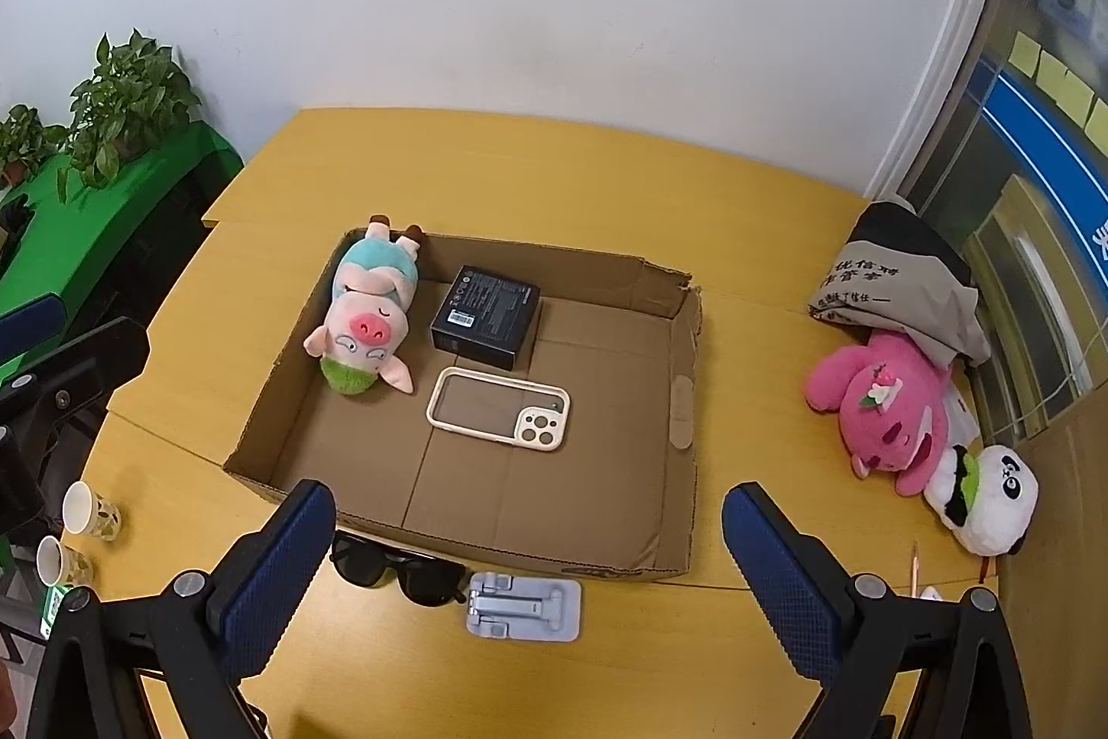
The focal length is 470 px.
Q: If the photo were mistakenly rotated 180 degrees and then flipped left-to-right, which side of centre would the pink plush near column 881, row 387 be on, right or left?
A: Right.
Q: From the camera's view, which side of the pink plush near column 881, row 387 should I push, right or left, to slide it away from the pig plush near column 364, row 328?
A: Left.
